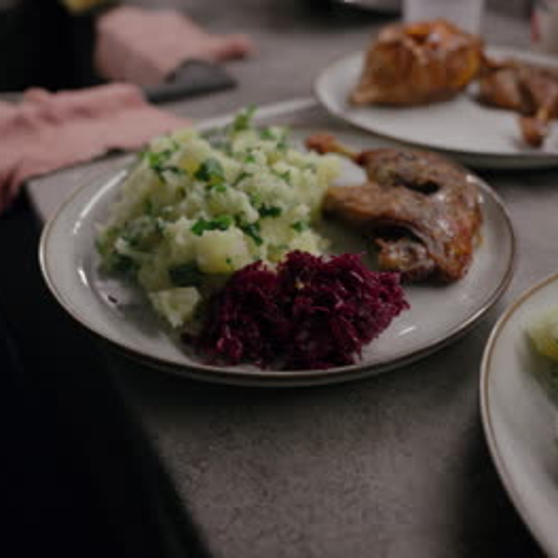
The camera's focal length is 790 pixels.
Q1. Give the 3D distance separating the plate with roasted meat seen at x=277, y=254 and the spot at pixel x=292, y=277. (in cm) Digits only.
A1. 3.7

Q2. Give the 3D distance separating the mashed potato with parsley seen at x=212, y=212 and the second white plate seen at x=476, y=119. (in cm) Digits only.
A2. 31.0

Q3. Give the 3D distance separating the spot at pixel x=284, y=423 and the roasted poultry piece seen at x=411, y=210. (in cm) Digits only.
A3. 16.0

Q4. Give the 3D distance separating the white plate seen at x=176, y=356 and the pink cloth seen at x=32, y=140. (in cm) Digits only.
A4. 34.6

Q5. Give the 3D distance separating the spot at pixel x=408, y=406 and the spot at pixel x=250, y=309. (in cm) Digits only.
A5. 9.5

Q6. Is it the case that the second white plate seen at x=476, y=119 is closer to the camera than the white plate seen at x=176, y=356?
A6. no

